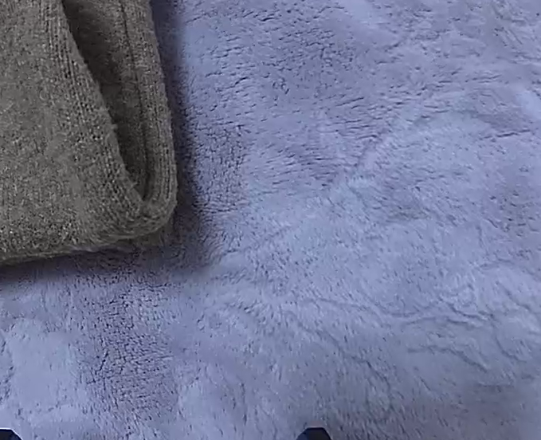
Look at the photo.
Q1. For this image, determine the depth of pixel x=109, y=233. Report lengths in centimeters.
A1. ~12.2 cm

Q2. Let me know the depth of pixel x=46, y=220. Report lengths in centimeters.
A2. ~12.3 cm

Q3. Work out how far pixel x=272, y=121 is from the camera's viewpoint. Report lengths in centimeters.
A3. ~13.3 cm

Q4. How far would I have to move to get from pixel x=272, y=121 to pixel x=471, y=127 in a straight line in centimeters?
A4. ~5.6 cm

Q5. distance from camera to pixel x=341, y=66 in centimeters?
A5. ~13.2 cm

Q6. What's the 3D distance pixel x=13, y=403 to pixel x=339, y=357 in centimeters?
A6. ~10.3 cm

Q7. Pixel x=471, y=127 is how far from the camera in centimeters?
A7. ~12.8 cm

